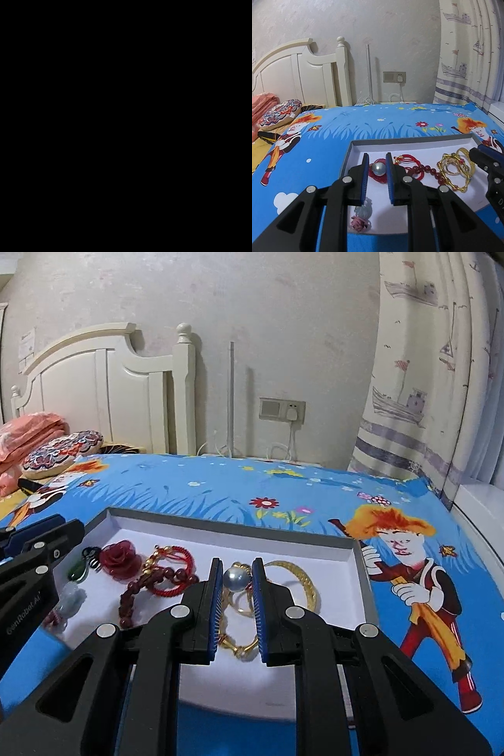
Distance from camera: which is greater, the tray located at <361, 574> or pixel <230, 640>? The tray located at <361, 574>.
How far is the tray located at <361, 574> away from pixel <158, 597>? About 18.3cm.
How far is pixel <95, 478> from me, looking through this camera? About 39.2cm.
